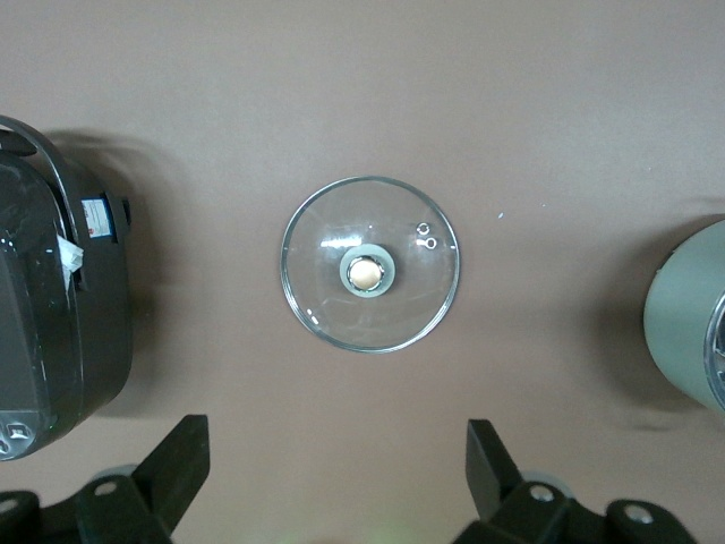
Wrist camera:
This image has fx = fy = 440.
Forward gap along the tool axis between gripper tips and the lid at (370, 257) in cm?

38.5 cm

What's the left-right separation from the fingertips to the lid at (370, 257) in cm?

right 1.6 cm

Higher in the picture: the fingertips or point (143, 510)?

the fingertips

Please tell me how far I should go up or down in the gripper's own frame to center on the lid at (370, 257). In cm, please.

up 5.2 cm

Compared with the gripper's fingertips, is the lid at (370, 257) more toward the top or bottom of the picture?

top

